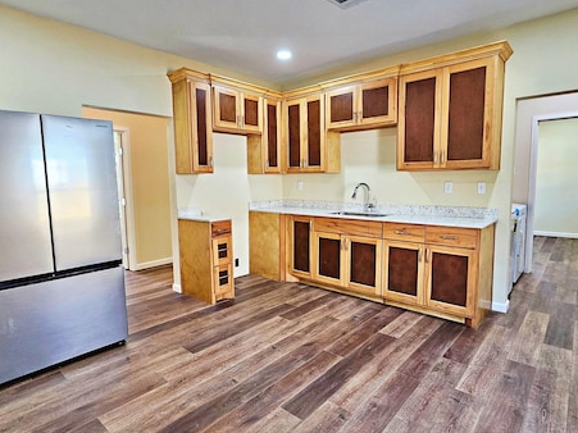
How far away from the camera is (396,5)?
268 cm

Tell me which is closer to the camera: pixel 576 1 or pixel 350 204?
pixel 576 1

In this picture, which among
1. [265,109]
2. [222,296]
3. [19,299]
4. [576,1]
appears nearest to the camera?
[19,299]

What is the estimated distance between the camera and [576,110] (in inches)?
171

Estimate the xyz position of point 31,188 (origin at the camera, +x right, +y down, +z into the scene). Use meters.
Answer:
(-1.71, -0.18, 2.24)

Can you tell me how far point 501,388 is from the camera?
2161mm

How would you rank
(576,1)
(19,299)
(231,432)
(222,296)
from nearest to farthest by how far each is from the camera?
(231,432) < (19,299) < (576,1) < (222,296)

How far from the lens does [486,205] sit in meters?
3.32

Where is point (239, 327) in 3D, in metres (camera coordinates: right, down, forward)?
(-0.46, 1.01, 3.09)

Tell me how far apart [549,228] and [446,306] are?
601 cm

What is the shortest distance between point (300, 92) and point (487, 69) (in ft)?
6.93

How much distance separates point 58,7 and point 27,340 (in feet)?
8.27

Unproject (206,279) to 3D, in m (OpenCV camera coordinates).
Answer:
(-0.89, 0.68, 3.65)

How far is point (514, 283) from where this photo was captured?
4241 mm

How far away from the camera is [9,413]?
199 cm

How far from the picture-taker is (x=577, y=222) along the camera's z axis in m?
7.02

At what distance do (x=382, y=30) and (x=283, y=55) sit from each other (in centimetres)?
113

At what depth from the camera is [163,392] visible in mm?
2163

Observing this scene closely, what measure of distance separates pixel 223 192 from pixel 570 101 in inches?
183

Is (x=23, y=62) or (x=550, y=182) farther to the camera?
(x=550, y=182)

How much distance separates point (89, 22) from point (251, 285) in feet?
10.4

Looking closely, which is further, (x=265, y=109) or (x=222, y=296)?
(x=265, y=109)

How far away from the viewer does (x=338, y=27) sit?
3073 millimetres
